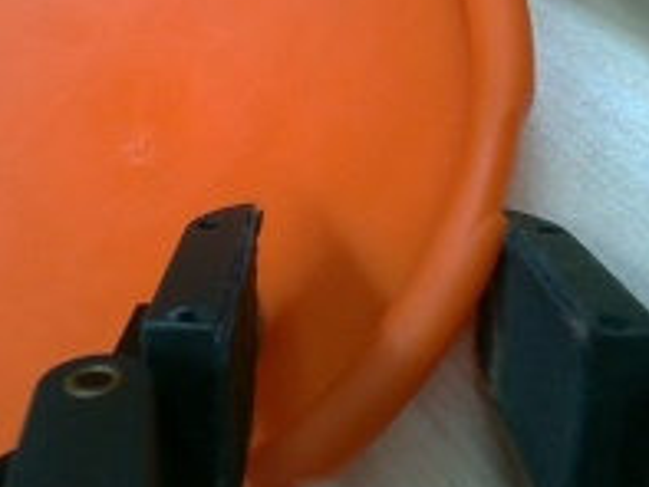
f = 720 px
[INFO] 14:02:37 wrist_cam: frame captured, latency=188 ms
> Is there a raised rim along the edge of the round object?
Yes, there is.
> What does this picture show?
A close-up from a gripper's camera shows two black jaws on either side of the rim of a round orange object that looks like a plate, on a pale surface.
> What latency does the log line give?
188 ms
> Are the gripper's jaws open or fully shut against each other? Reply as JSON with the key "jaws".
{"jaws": "open"}
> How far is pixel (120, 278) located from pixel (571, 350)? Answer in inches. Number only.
2.9
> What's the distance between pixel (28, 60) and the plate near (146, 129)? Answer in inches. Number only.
1.5
